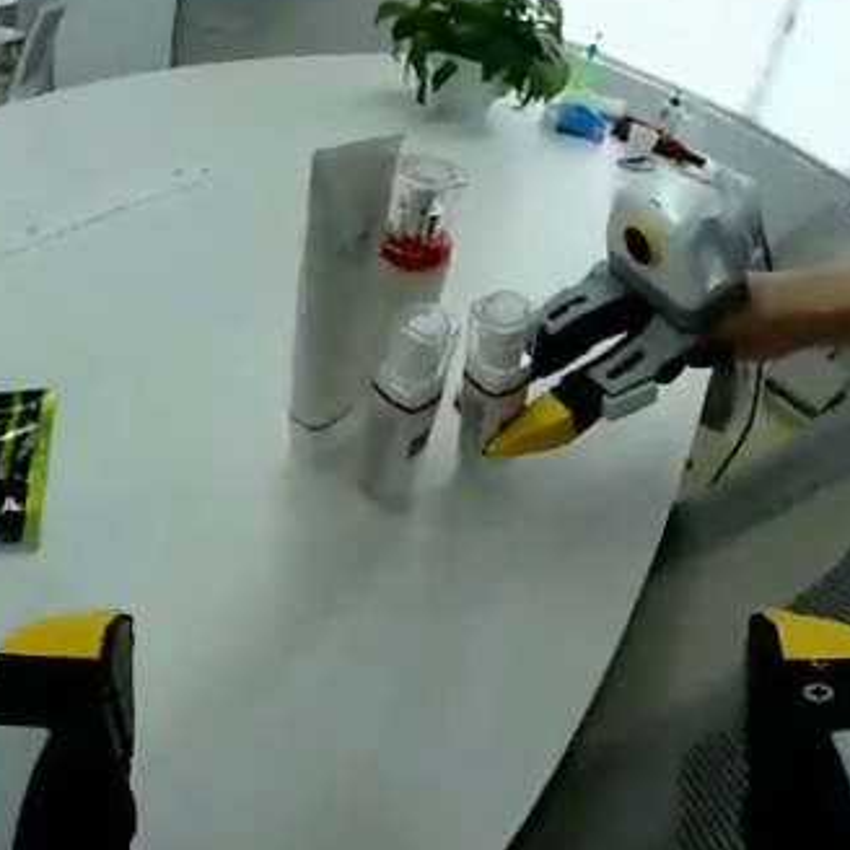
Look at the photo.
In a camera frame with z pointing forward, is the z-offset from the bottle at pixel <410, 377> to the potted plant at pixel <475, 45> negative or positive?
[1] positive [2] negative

[1] positive

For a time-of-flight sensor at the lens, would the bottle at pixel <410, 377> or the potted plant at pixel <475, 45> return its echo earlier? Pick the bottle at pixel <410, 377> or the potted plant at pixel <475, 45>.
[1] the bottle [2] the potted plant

[1] the bottle

